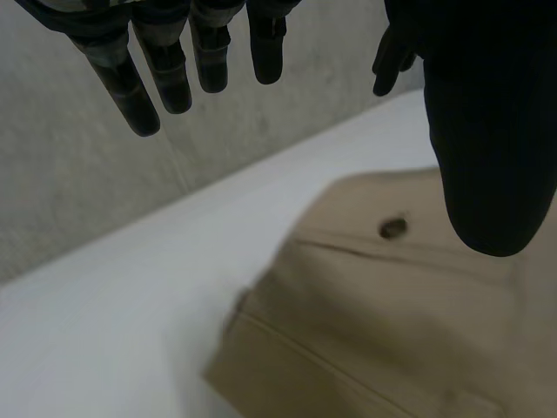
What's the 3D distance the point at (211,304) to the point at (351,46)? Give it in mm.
714 millimeters.
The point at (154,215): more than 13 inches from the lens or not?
Yes.
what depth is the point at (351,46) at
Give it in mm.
821 millimeters.
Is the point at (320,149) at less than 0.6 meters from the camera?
No.
